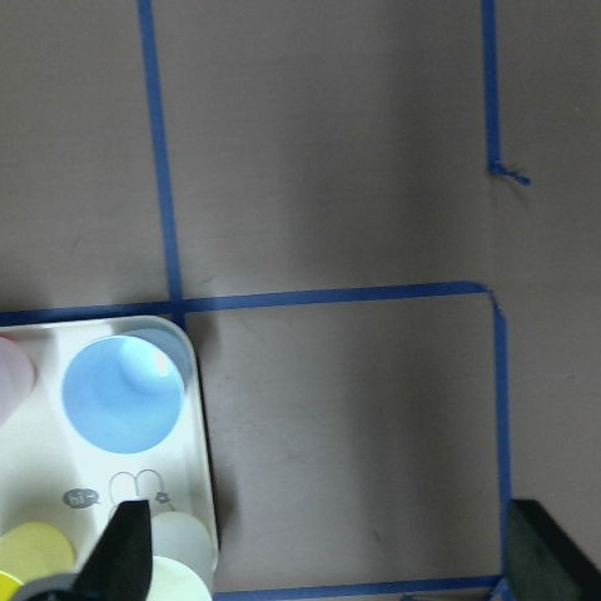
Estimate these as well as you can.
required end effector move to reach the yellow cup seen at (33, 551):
194 mm to the left, then 144 mm down, then 231 mm forward.
